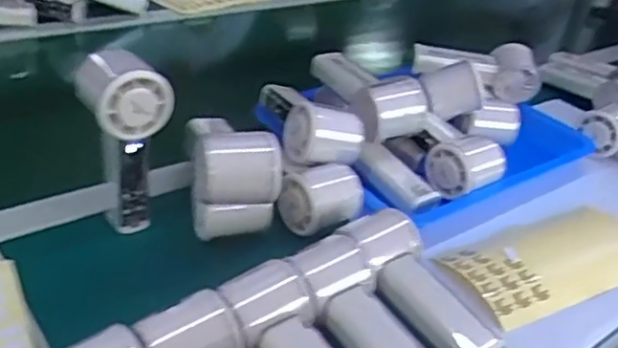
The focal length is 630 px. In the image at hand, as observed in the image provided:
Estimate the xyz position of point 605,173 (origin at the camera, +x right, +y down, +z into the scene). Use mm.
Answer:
(346, -1, 735)

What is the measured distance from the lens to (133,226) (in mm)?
544

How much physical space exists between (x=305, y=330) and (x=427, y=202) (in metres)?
0.223

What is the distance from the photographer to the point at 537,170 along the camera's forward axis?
675 millimetres

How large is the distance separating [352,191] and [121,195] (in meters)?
0.204

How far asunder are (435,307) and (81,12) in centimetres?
71.9

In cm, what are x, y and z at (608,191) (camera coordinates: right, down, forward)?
(34.1, 2.0, 71.4)

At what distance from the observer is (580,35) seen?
1987 mm

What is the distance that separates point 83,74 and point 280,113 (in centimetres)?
21.2

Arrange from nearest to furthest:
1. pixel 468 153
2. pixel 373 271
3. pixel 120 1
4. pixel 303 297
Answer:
pixel 303 297 < pixel 373 271 < pixel 468 153 < pixel 120 1

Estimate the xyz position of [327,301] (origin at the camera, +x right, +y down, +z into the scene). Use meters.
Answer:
(0.013, 0.092, 0.452)

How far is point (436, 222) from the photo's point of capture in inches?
22.65

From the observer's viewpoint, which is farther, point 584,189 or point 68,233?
point 584,189

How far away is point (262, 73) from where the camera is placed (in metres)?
1.101

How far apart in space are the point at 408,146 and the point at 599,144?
0.272m

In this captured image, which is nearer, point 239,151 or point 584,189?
point 239,151

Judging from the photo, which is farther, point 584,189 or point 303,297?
point 584,189

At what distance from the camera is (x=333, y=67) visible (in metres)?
0.705

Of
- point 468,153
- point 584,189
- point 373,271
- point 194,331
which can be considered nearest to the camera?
point 194,331

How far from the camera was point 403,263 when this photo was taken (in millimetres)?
505

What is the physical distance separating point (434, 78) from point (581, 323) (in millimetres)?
307

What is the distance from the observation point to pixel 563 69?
0.949 metres

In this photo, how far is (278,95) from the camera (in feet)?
2.202
